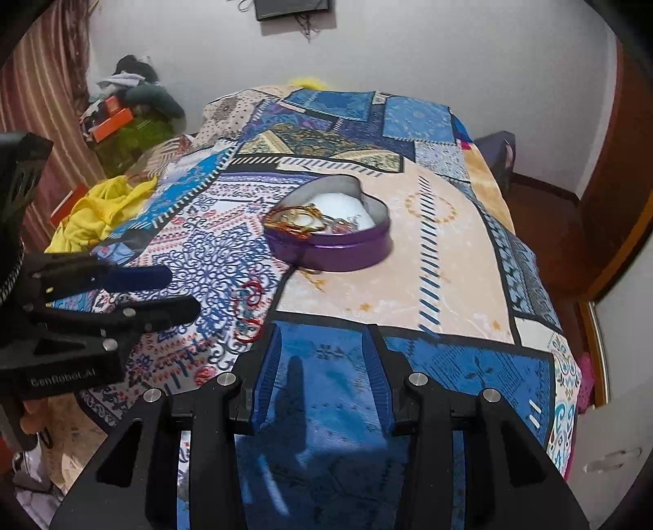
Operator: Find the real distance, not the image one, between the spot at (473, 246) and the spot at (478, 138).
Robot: ~1.490 metres
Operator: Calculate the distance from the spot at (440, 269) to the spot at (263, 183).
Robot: ~0.225 metres
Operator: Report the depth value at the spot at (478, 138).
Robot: ~1.142 metres
